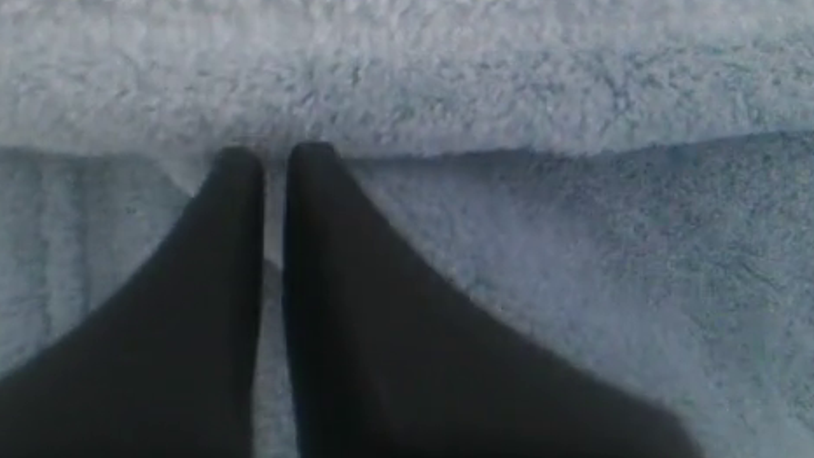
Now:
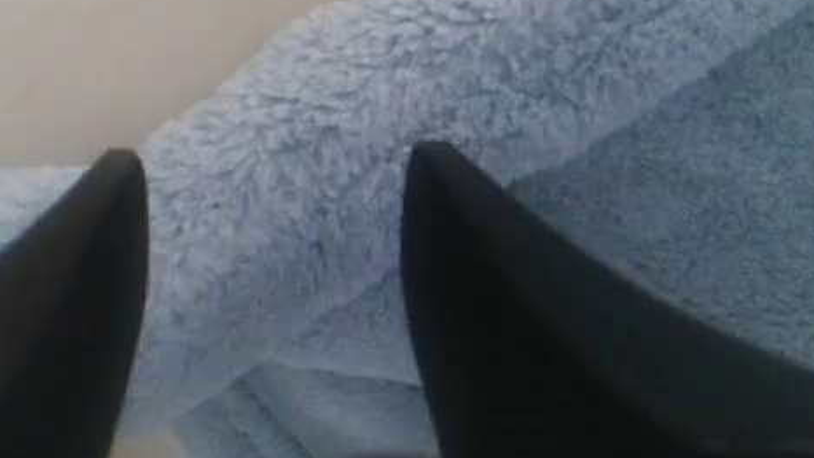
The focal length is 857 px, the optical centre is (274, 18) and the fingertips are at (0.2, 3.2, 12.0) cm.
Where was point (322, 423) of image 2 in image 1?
[120, 240]
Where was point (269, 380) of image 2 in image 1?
[118, 171]
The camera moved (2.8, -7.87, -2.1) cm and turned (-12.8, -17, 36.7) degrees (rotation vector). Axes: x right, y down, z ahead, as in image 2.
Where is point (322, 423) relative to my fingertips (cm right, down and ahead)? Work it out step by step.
Same point in image 1: (120, 240)
Lens distortion: small
Corrected for the turn = (120, 240) rotated by (12.8, 17, -36.7) degrees = (462, 24)
Parallax in y = 24 - 423 = -399 px
Pixels from centre = 24 - 18 = 6 px
Depth = (focal length * move down - pixels from centre * move ahead) / parallax = (857 * (-7.87) - 6 * (-2.1)) / (-399) = (-6744.59 - (-12.6)) / (-399) = -6731.99 / (-399) = 16.9 cm
Right of the camera = (x - centre x) * depth / focal length = (322 - 274) * 16.9 / 857 = 0.9 cm
Down from the camera = (y - centre y) * depth / focal length = (423 - 18) * 16.9 / 857 = 8.0 cm
Offset = (right, down, depth) - fingertips = (0.9, 8.0, 16.9) - (0.2, 3.2, 12.0) = (0.7, 4.8, 4.9) cm
Between the fingers? no
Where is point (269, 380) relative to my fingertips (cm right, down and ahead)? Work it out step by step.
Same point in image 1: (118, 171)
Lens distortion: small
Corrected for the turn = (118, 171) rotated by (12.8, 17, -36.7) degrees = (420, -28)
Parallax in y = -28 - 380 = -408 px
Pixels from centre = -28 - 18 = -46 px
Depth = (focal length * move down - pixels from centre * move ahead) / parallax = (857 * (-7.87) - (-46) * (-2.1)) / (-408) = (-6744.59 - 96.6) / (-408) = -6841.19 / (-408) = 16.8 cm
Right of the camera = (x - centre x) * depth / focal length = (269 - 274) * 16.8 / 857 = -0.1 cm
Down from the camera = (y - centre y) * depth / focal length = (380 - 18) * 16.8 / 857 = 7.1 cm
Offset = (right, down, depth) - fingertips = (-0.1, 7.1, 16.8) - (0.2, 3.2, 12.0) = (-0.3, 3.9, 4.8) cm
Between the fingers? no
